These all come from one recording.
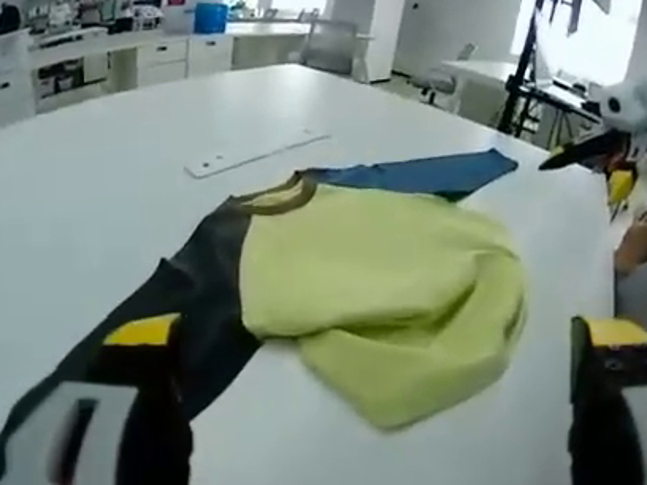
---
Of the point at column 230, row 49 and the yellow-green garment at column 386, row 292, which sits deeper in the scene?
the point at column 230, row 49
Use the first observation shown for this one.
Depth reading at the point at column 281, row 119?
68.5 cm
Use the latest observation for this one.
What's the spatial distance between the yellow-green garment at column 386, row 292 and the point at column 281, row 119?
51.1 cm
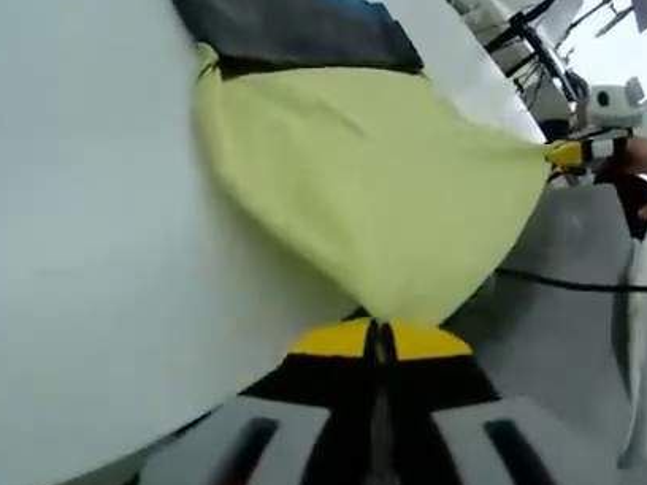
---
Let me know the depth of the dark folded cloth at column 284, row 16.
29.0 cm
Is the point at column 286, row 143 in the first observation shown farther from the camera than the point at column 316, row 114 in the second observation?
yes
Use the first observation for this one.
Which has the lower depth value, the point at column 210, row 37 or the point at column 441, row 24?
the point at column 210, row 37
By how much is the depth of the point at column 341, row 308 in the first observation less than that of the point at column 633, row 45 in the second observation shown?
208.2 cm
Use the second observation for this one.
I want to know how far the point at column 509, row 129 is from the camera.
56.1 cm
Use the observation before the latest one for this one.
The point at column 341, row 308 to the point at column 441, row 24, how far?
543.2 cm
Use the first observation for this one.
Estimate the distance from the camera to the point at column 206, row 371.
24.6 cm
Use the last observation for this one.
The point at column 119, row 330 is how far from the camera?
15.1 cm
